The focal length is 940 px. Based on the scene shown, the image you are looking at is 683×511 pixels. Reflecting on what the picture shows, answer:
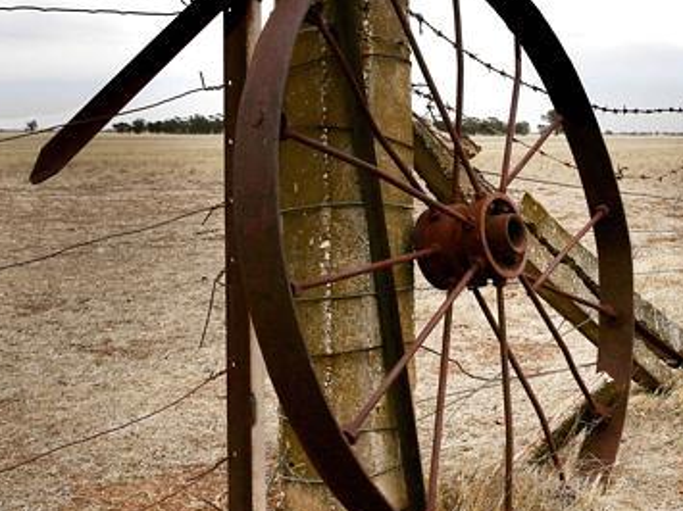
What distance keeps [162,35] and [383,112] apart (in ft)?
2.75

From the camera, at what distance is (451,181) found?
3.77m

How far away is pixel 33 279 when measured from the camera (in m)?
11.3

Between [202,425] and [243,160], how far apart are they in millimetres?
3379

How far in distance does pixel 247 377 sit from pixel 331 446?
2.45 ft

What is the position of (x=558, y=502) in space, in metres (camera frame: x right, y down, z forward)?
(0.88, 1.00, 3.78)

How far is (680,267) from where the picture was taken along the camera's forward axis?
1092 cm

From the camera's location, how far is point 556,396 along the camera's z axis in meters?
5.64

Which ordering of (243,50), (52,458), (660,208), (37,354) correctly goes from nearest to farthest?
(243,50), (52,458), (37,354), (660,208)

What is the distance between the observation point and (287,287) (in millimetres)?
2495

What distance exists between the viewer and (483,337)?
316 inches

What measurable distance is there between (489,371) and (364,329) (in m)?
3.63

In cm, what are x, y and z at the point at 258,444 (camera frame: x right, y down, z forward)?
(-29, 67, 337)

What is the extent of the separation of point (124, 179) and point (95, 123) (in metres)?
25.5

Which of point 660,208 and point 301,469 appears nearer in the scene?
point 301,469

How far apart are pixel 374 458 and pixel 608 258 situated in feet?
5.52

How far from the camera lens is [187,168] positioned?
3389 cm

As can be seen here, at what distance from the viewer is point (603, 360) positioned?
440 cm

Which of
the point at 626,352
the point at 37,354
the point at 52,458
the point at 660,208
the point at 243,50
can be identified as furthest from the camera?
the point at 660,208

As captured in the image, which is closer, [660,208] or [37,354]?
[37,354]

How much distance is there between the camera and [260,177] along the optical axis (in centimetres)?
254

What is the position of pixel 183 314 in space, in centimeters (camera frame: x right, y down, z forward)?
(-149, 56, 912)

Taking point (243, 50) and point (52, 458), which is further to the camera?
point (52, 458)
